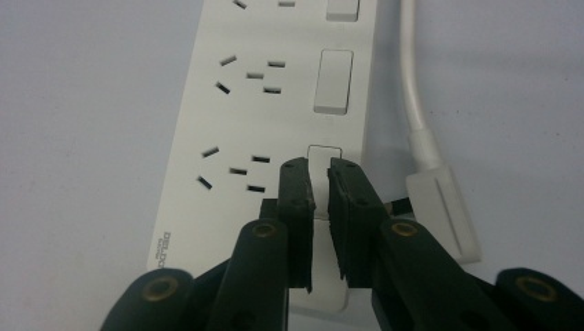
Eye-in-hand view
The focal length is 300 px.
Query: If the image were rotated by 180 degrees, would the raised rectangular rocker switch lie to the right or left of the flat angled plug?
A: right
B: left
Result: A
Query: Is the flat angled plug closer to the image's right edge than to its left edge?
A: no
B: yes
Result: B
